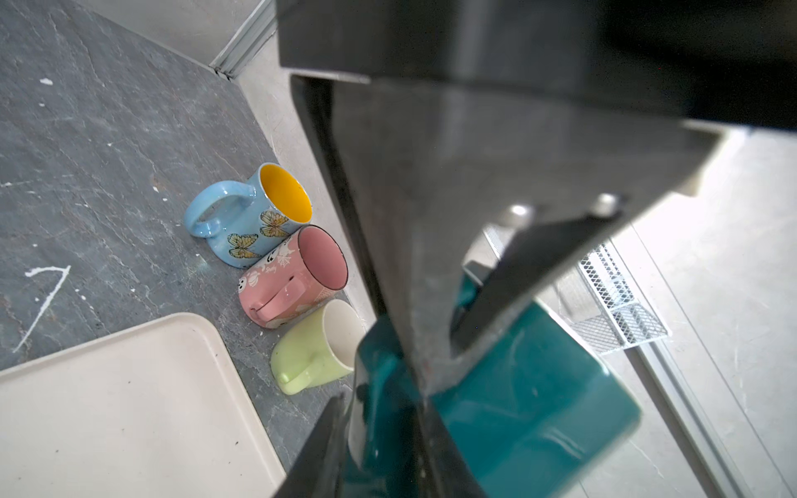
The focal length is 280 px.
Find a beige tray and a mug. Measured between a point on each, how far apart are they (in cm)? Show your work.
Beige tray: pixel (128, 416), depth ≈ 22.0 cm
Mug: pixel (267, 206), depth ≈ 31.2 cm
Difference in the image plane ≈ 18.2 cm
Depth difference = 31.2 - 22.0 = 9.2 cm
Distance = √(difference in the image plane² + depth difference²) = √(18.2² + 9.2²) = 20.4 cm
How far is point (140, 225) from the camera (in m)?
0.30
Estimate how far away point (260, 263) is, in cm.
34.7
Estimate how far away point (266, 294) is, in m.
0.33
